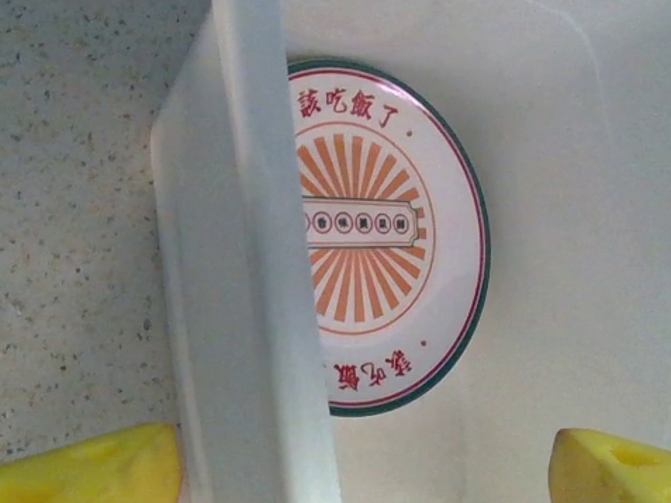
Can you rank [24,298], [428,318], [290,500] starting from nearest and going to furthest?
1. [290,500]
2. [24,298]
3. [428,318]

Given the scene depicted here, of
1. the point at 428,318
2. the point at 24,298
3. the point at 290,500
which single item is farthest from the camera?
the point at 428,318

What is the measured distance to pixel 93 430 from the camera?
0.258 m

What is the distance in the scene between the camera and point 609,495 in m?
0.071

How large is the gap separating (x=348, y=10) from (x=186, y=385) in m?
0.181

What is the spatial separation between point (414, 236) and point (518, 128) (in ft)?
0.288

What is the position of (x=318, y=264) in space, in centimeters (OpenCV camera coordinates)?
(-0.8, 0.7, 28.0)

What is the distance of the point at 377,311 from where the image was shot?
0.967 ft

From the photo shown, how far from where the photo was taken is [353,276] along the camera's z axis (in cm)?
28.9

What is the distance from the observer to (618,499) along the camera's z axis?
0.223 ft

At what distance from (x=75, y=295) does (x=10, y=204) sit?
5.0cm

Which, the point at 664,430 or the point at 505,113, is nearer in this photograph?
the point at 664,430

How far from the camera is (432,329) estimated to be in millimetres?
306

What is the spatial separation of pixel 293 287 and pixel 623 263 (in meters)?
0.219

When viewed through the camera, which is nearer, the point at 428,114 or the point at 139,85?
the point at 139,85

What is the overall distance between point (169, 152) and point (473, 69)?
0.555 ft

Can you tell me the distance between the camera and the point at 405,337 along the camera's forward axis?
0.300 metres

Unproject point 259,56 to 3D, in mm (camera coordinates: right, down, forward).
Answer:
(-17, -43, 123)

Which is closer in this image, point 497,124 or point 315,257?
point 315,257

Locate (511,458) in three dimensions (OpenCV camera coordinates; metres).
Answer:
(0.112, 0.132, 0.342)

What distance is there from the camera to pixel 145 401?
27.1 centimetres

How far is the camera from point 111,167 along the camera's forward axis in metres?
0.275
